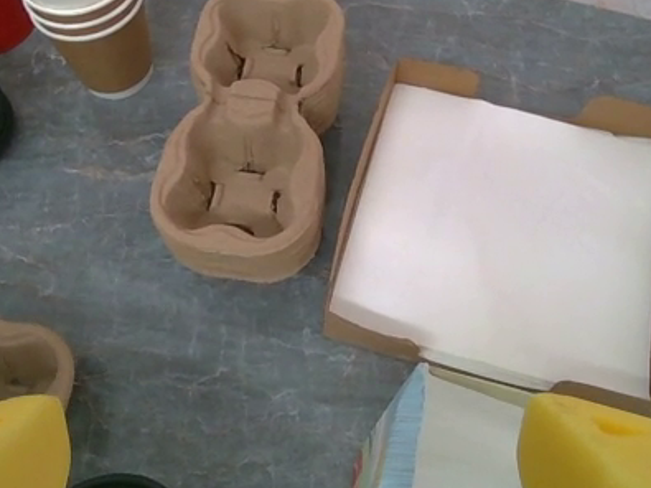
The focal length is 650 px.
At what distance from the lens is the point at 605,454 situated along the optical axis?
2.99 inches

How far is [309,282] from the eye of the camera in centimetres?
46.8

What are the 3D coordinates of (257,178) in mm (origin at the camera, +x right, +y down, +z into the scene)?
(-46, -45, 434)

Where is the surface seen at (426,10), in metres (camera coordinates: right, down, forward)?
(0.091, -0.212, 0.573)

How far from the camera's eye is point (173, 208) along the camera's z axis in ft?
1.313

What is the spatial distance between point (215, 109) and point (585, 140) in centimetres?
27.3

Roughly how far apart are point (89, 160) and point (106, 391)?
186 mm

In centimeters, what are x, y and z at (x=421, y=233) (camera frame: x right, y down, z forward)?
(6.5, -0.8, 44.6)

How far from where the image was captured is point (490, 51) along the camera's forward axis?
0.554 m

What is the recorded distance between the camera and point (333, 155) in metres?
0.509

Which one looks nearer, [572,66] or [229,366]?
[229,366]

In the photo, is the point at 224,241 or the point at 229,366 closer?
the point at 224,241

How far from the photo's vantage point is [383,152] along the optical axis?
47.2 centimetres

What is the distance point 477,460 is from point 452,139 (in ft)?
0.722

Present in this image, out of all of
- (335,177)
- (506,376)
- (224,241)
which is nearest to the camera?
(224,241)

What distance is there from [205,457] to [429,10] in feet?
1.364

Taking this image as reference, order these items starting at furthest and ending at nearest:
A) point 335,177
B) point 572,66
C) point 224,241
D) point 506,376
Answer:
point 572,66
point 335,177
point 506,376
point 224,241

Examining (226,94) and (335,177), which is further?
(335,177)

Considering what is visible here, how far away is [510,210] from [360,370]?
151 millimetres

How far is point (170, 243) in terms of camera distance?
39.1 cm

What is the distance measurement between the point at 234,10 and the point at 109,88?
132 mm

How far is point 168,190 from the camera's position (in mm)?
395

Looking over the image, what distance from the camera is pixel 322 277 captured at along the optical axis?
0.469 meters
